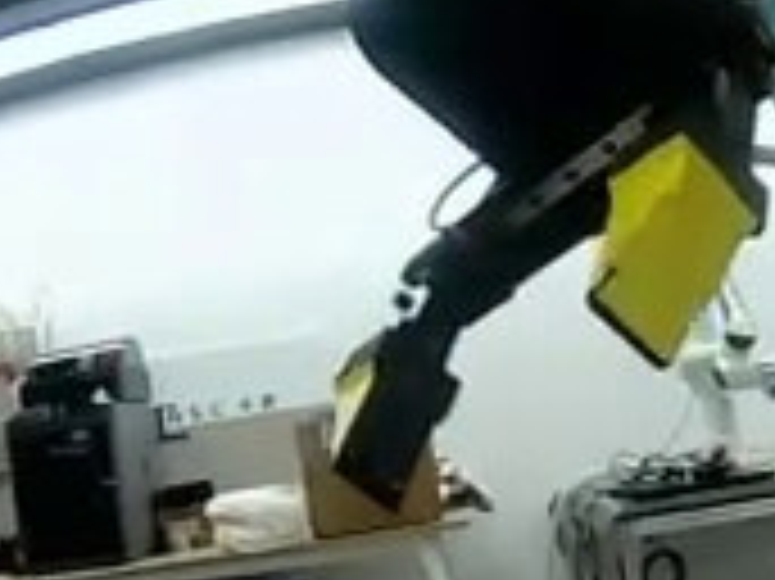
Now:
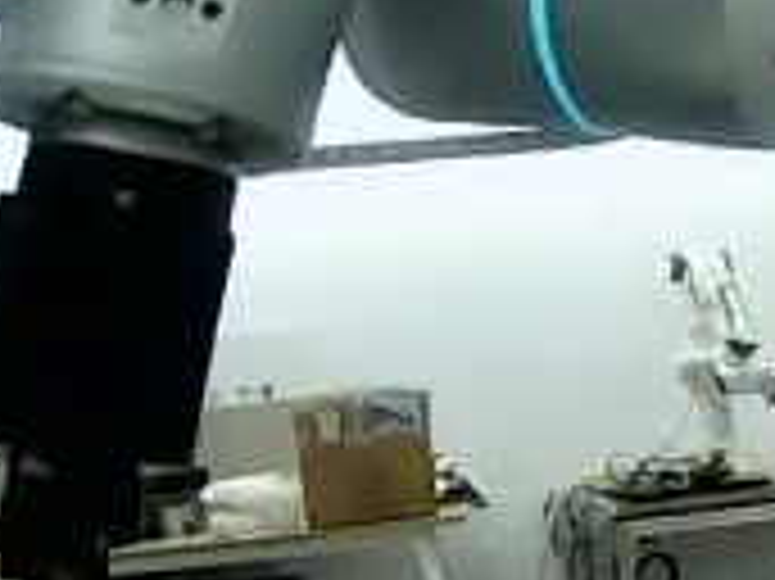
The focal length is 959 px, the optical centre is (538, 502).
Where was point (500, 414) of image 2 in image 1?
[502, 416]
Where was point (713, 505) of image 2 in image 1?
[718, 500]
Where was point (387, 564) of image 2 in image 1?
[393, 571]
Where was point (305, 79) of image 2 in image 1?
moved
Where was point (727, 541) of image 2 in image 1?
[733, 536]
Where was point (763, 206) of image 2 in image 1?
hidden
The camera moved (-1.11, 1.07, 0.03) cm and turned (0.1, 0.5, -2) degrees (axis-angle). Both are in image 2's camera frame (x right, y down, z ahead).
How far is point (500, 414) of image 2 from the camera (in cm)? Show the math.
Match in image 1: (502, 416)
Lens distortion: small
Without the rotation = (502, 416) rotated by (-0.1, -0.5, 2) degrees = (497, 416)
Disparity in x = 497 − 500 = -3 px, too small to triangulate
Depth ≈ 304.8 cm
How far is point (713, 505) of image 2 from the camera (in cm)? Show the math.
Match in image 1: (718, 500)
Lens distortion: small
Without the rotation = (718, 500) rotated by (-0.1, -0.5, 2) degrees = (709, 508)
Disparity in x = 709 − 713 = -4 px, too small to triangulate
Depth ≈ 218.6 cm
